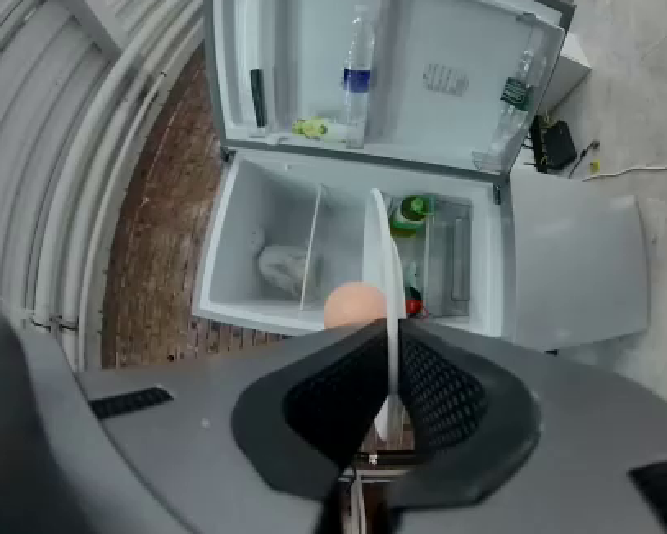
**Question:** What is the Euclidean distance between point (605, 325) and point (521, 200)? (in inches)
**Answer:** That's roughly 20 inches.

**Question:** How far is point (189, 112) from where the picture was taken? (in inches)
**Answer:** I'd say 54 inches.

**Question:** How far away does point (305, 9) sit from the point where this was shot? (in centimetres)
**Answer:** It's 33 centimetres away.

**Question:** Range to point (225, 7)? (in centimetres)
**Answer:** 34 centimetres.

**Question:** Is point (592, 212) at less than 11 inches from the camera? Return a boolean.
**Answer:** false

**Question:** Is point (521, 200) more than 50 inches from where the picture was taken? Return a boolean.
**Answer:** false

